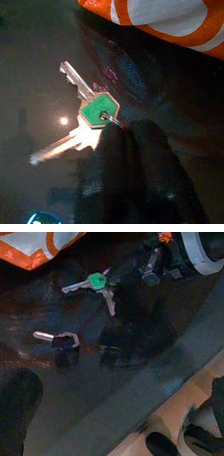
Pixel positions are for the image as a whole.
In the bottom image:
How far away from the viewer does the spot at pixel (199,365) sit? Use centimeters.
It's roughly 29.3 cm from the lens.
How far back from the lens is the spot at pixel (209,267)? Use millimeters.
Roughly 231 mm.
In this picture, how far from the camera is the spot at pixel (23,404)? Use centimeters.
Its depth is about 8.2 cm.
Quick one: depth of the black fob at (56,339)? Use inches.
It's roughly 11.0 in from the lens.
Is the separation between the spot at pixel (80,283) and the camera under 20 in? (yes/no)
yes
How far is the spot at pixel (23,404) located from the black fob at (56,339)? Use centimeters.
Around 20.2 cm, point to point.
